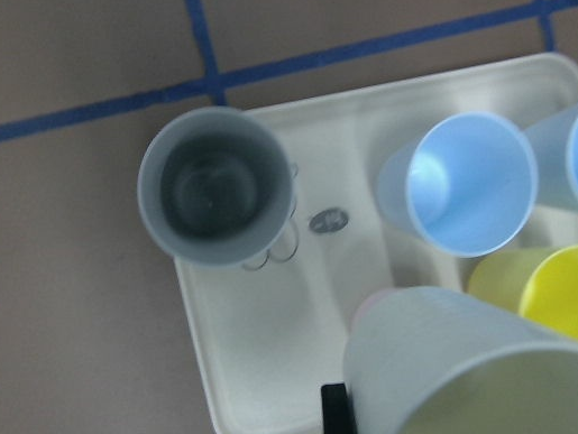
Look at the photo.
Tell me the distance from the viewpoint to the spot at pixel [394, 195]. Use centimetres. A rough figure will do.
33 centimetres
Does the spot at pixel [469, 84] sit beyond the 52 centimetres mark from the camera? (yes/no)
No
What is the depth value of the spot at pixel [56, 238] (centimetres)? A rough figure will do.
34 centimetres
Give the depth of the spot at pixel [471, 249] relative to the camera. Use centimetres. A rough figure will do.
31 centimetres
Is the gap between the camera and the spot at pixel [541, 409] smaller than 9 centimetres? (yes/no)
No
